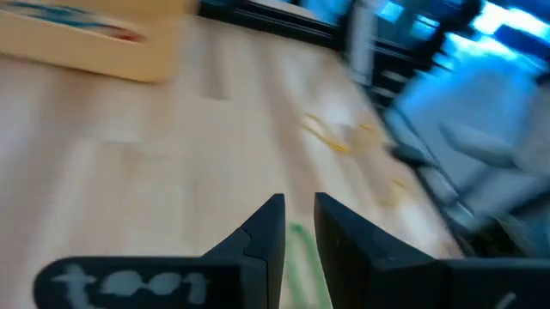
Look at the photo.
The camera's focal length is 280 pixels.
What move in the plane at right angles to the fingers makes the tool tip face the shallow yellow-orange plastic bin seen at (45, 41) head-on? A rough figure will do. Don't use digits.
left by twenty-two centimetres, up by seven centimetres
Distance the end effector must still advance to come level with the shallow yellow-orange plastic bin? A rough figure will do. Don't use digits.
seventeen centimetres
